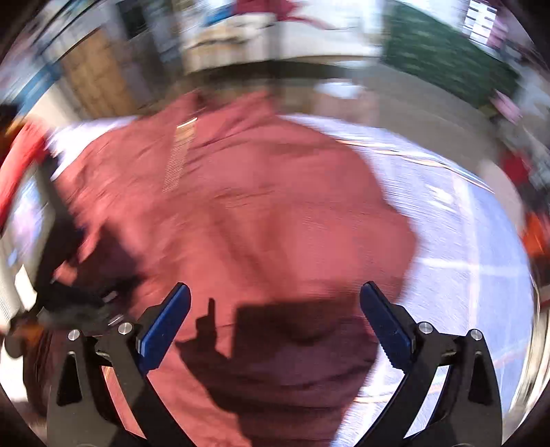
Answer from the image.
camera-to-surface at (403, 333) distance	6.6 centimetres
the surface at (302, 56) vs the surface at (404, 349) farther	the surface at (302, 56)
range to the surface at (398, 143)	27.6 centimetres
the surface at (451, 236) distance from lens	21.4 centimetres
